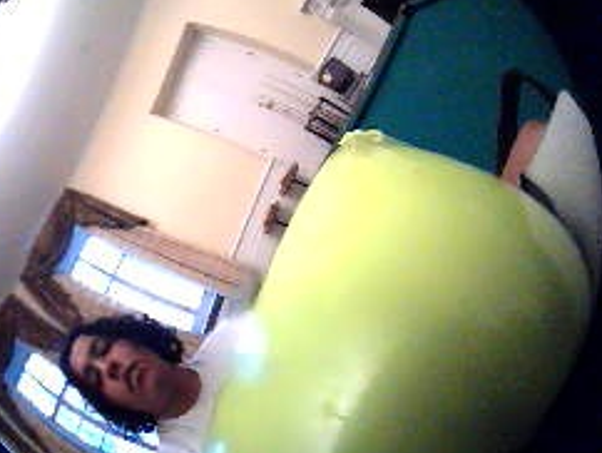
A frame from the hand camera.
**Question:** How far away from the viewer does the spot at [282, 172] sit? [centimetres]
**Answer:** 291 cm

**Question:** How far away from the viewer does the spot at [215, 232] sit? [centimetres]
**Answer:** 261 cm

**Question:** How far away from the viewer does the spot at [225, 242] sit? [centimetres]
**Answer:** 267 cm

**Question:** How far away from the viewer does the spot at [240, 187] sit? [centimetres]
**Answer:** 272 cm

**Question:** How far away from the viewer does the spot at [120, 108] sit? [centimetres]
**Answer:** 183 cm

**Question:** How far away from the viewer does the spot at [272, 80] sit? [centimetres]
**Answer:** 256 cm

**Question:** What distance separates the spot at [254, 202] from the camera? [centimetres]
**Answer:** 280 cm

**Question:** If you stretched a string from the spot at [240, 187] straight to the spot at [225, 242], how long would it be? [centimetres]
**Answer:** 85 cm

